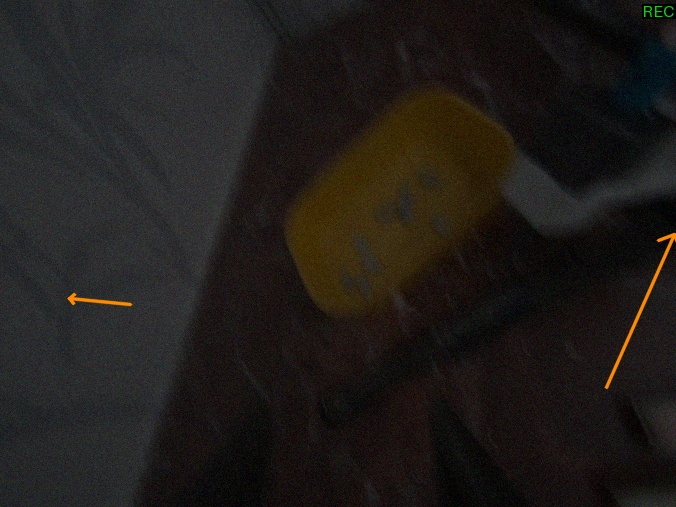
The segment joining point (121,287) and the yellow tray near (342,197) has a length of 369 mm.
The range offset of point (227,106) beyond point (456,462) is 551 mm.
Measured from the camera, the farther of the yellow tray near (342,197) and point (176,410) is point (176,410).
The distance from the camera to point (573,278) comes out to 174 mm.
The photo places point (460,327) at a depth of 255 mm.
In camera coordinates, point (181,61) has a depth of 542 mm.
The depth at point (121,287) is 458 mm.
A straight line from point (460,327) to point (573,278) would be 102 mm long.
